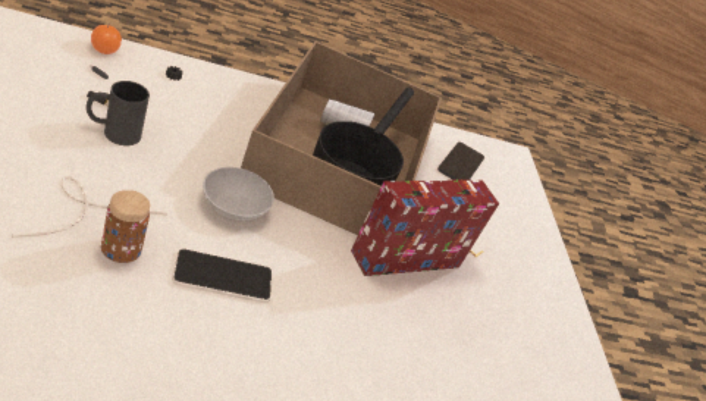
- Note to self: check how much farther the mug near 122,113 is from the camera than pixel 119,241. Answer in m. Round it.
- 0.2 meters
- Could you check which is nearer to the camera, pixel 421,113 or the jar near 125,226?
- the jar near 125,226
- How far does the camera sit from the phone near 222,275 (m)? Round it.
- 1.2 meters
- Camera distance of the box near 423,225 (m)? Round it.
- 1.3 meters
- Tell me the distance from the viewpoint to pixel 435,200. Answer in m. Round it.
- 1.3 meters
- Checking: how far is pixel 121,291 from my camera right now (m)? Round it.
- 1.1 meters
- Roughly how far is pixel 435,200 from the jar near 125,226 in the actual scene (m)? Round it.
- 0.5 meters
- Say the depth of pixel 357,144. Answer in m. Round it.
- 1.5 meters
